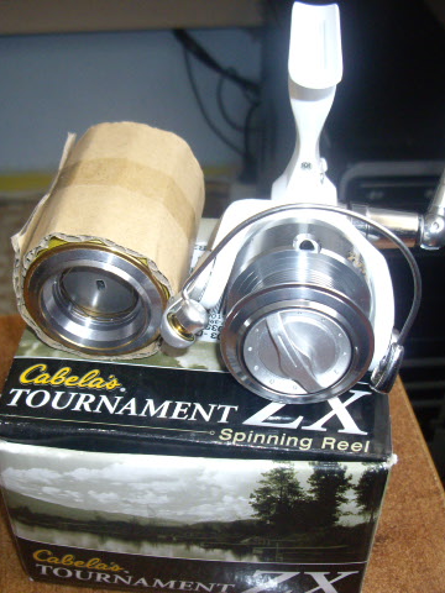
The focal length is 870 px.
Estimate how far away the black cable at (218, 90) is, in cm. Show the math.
Opposite edges: (184, 48), (244, 161)
Real size ≈ 19.8 cm
Size in pixels = √((244 - 184)² + (161 - 48)²) = 128 px
Depth = focal length · real size / size in pixels = 870 · 19.8 / 128 = 134.6 cm
